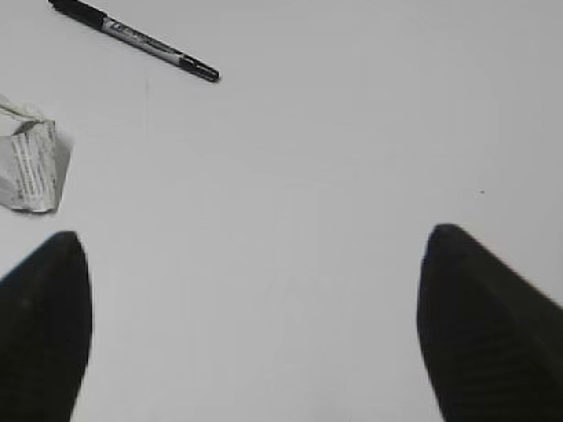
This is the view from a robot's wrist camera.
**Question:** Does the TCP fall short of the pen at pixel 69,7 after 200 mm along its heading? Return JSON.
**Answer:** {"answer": true}

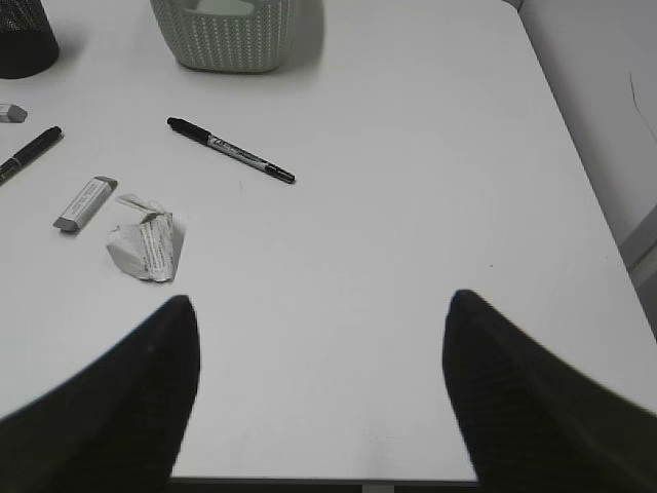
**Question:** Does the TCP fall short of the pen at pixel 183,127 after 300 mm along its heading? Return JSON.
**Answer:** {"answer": true}

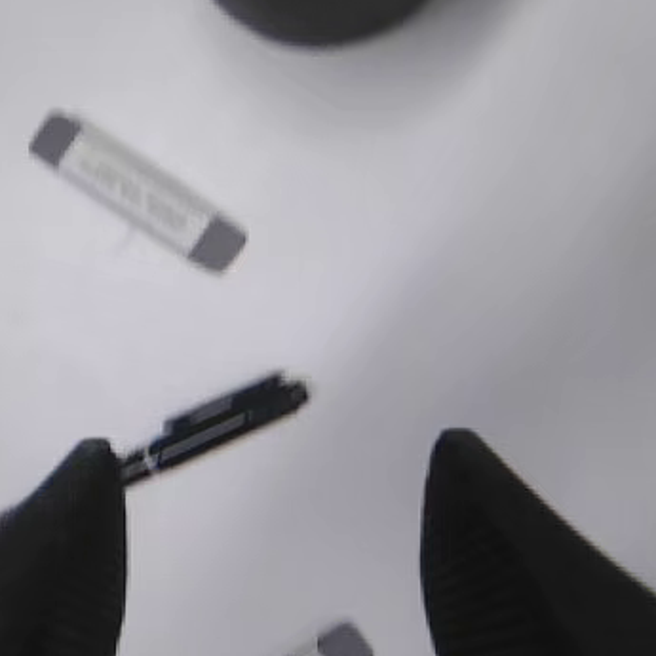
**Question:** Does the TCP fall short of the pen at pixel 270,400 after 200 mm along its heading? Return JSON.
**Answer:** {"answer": false}

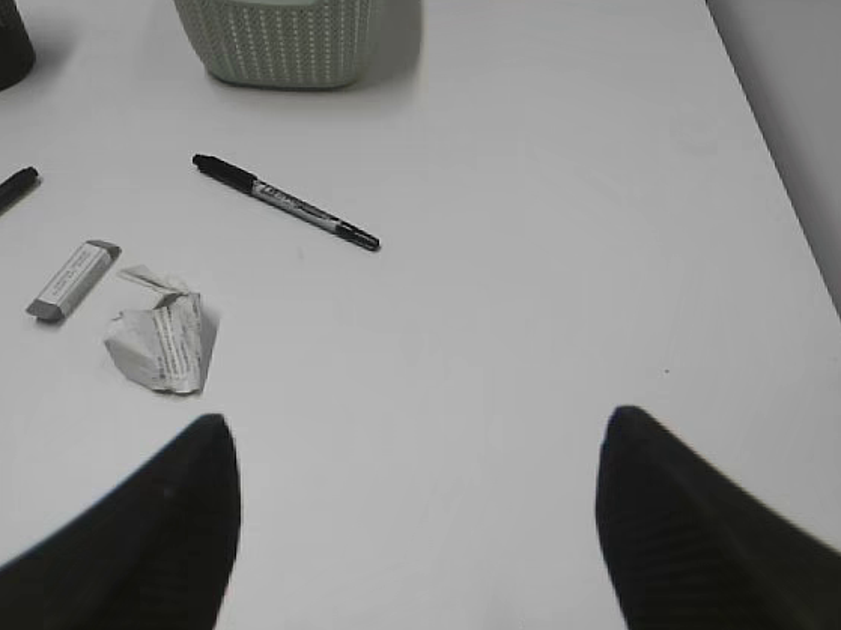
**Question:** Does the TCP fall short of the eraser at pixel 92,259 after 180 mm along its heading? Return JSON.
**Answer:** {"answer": true}

